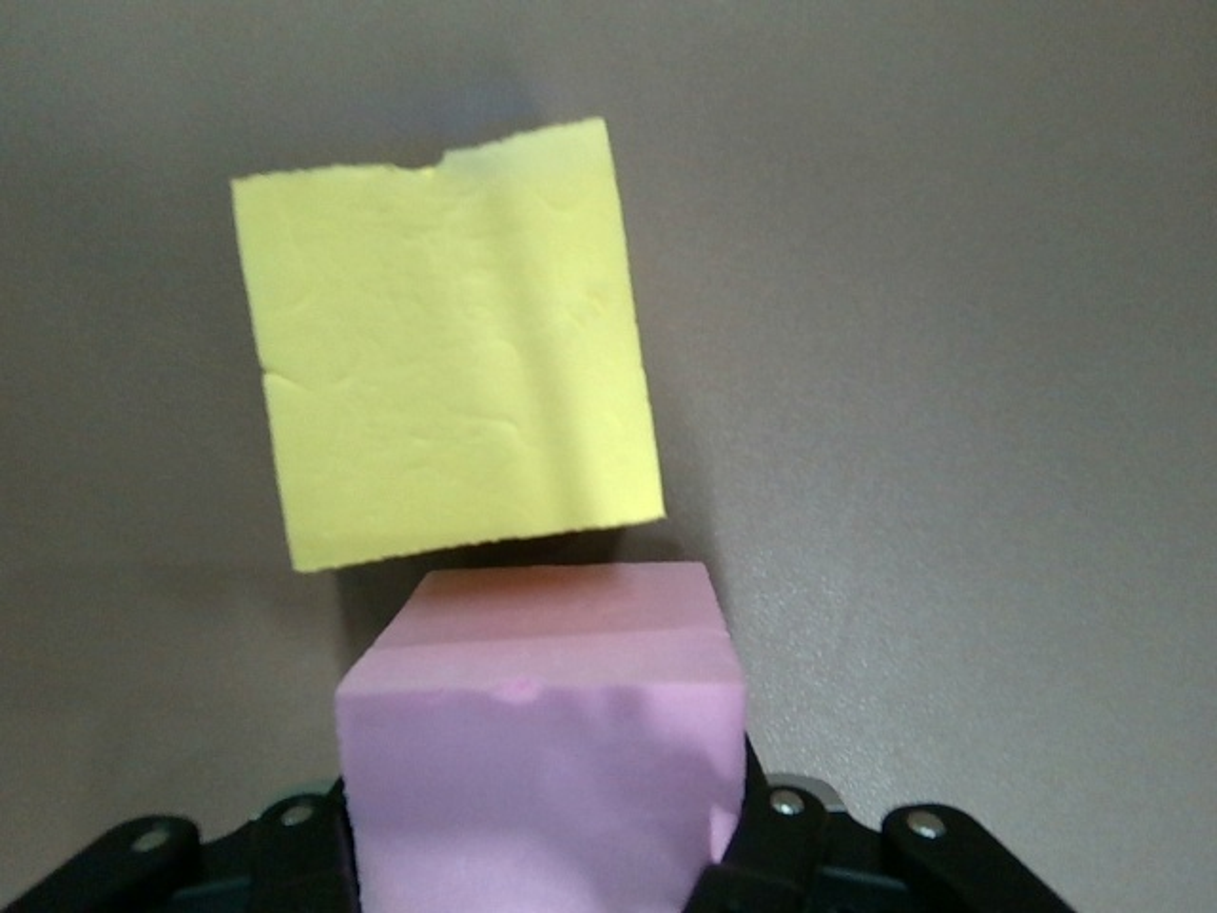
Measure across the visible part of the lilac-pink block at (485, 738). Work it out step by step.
True span: about 5.9 cm
Opposite edges: (341, 738), (742, 738)
Span in pixels = 742 - 341 = 401 px
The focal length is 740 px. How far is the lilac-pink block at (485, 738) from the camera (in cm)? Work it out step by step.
Depth = focal length * true span / span in pixels = 740 * 5.9 / 401 = 10.9 cm
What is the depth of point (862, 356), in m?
0.174
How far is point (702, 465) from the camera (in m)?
0.174
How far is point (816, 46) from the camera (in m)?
0.171
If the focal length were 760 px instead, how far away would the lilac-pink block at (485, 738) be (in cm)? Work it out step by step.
Depth = focal length * true span / span in pixels = 760 * 5.9 / 401 = 11.2 cm
